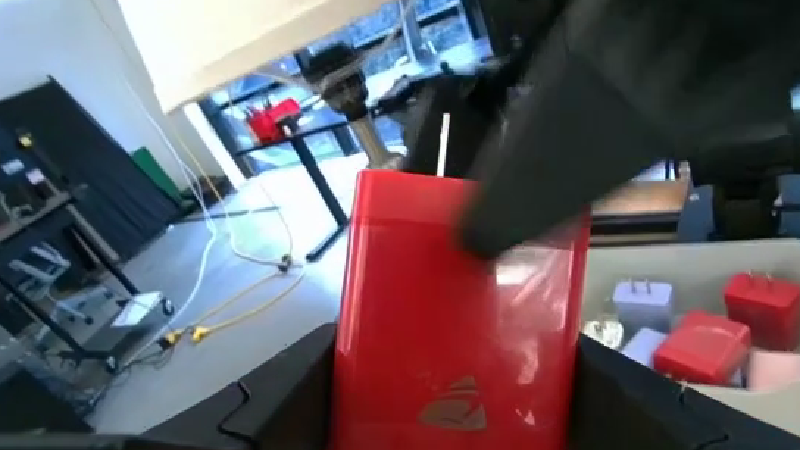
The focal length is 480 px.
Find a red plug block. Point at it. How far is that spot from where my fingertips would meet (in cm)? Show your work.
Where the fingertips would meet: at (440, 345), depth: about 11.0 cm
Red plug block: at (763, 299), depth: about 36.4 cm
Forward = object depth - fingertip depth = 36.4 - 11.0 = 25.4 cm
Right of the fingertips: about 27.4 cm
Down from the fingertips: about 1.0 cm
Straight-line distance = sqrt(forward^2 + right^2 + down^2) = sqrt(25.4^2 + 27.4^2 + 1.0^2) = 37.4 cm
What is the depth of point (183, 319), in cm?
308.5
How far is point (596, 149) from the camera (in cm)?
7.6
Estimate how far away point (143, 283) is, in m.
3.998
